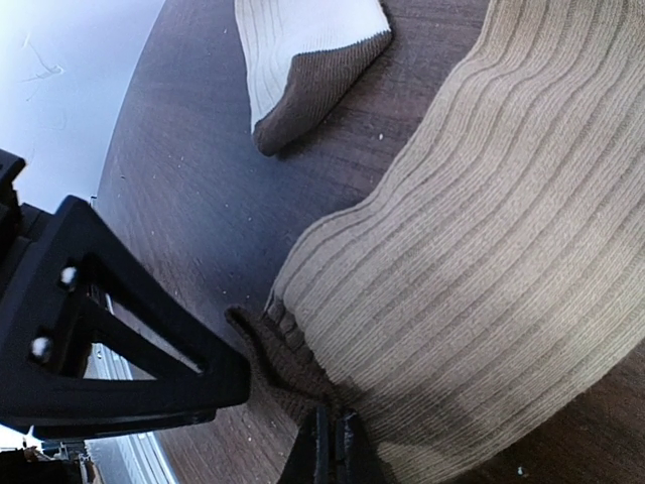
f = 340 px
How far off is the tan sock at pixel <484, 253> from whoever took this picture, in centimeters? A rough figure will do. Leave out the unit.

7

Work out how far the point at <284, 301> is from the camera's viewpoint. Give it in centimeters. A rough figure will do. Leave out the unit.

10

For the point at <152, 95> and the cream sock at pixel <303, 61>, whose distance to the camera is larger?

point at <152, 95>

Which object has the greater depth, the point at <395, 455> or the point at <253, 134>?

point at <253, 134>

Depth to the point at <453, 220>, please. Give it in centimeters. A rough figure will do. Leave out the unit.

8

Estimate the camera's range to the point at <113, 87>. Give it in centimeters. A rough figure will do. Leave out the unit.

47

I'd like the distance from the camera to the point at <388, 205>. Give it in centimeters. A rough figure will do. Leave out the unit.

9

